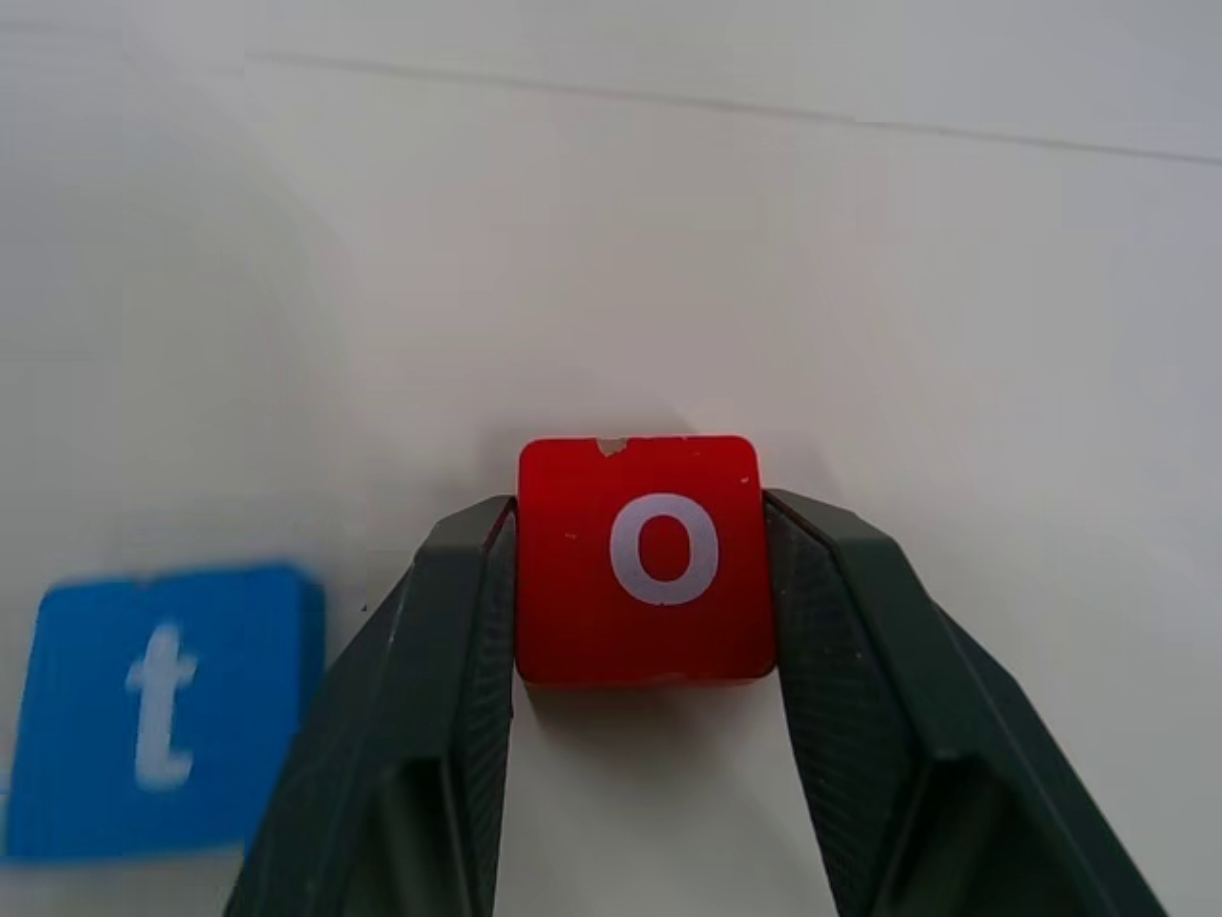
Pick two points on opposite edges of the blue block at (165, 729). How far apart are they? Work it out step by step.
True size ≈ 3.2 cm
Edges: (165, 577), (165, 851)
Size in pixels = 851 - 577 = 274 px
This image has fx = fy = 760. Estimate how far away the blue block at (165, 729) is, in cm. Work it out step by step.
Distance from the camera = focal length · true size / size in pixels = 760 · 3.2 / 274 = 8.9 cm
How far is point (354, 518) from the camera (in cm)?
11.8
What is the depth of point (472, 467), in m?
0.12
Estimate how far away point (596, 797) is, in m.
0.10
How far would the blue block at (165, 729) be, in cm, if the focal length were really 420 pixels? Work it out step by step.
Distance from the camera = focal length · true size / size in pixels = 420 · 3.2 / 274 = 4.9 cm
